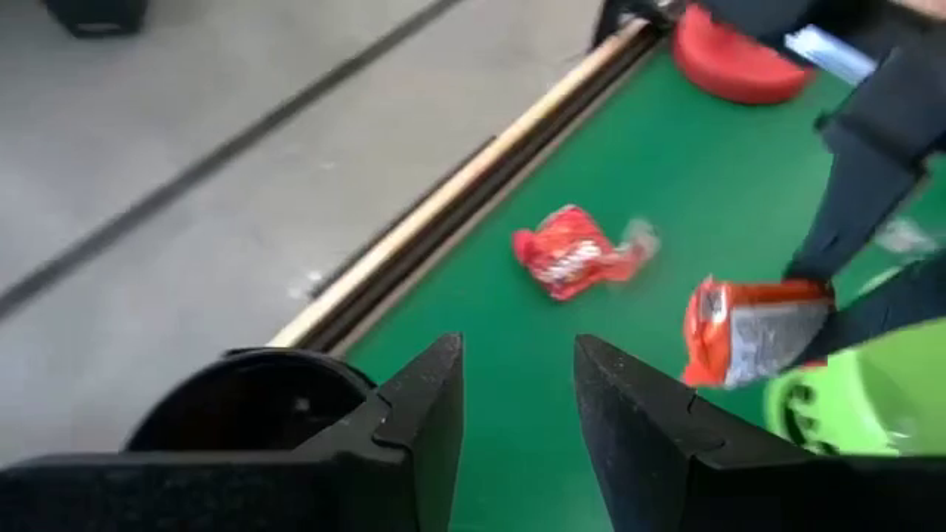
Along the gripper's pointing direction, the red packet at <566, 253> lies ahead of the fingertips by 11 inches.
To reach the red packet at <566, 253>, the hand has to go right.
